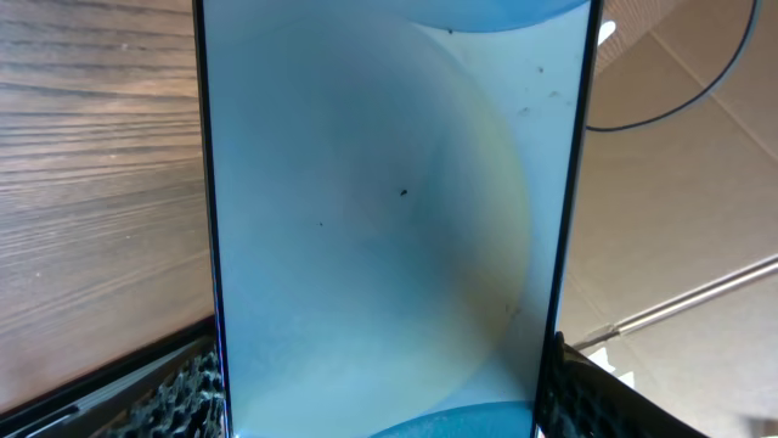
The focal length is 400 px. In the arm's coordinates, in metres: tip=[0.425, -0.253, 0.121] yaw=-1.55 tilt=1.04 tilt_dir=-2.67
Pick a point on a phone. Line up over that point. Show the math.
Phone: pixel (393, 107)
Where the gripper would land: (385, 359)
Error right in the image ≈ 0.030 m
Error up in the image ≈ 0.034 m
Image right, in the arm's axes = (cos(yaw), sin(yaw)) = (cos(-1.55), sin(-1.55)) = (0.021, -1.000)
Image up, in the arm's axes = (-sin(yaw), cos(yaw)) = (1.000, 0.021)
Move = error right * image right + error up * image up = 0.030 * (0.021, -1.000) + 0.034 * (1.000, 0.021) = (0.035, -0.029) m
Target = tip + move = (0.425, -0.253) + (0.035, -0.029) = (0.460, -0.282) m
Length of the move = sqrt(0.035^2 + (-0.029)^2) = 0.045 m
Lined up before the move (within 0.02 m)? 0.045 >= 0.02, so no
